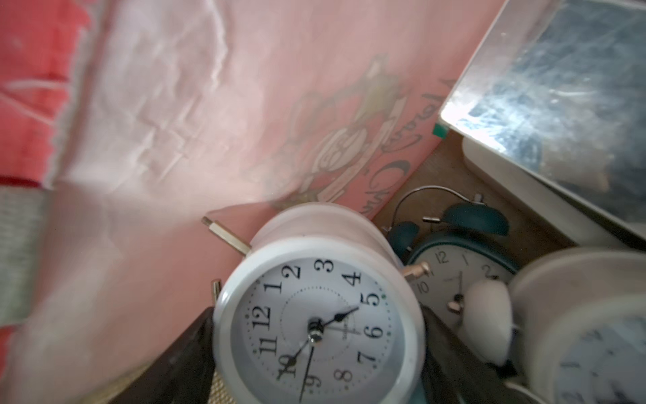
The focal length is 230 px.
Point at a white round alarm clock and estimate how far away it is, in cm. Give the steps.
Position in the image: (319, 326)
Edges: (216, 303), (417, 303)
Span in the image = 417 − 216 = 201 px
Actual span ≈ 7.9 cm
Distance = focal length × actual span / span in the image = 230 × 7.9 / 201 = 9.0 cm
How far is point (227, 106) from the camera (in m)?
0.076
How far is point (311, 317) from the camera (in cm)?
9.7
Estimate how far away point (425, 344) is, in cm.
8.8
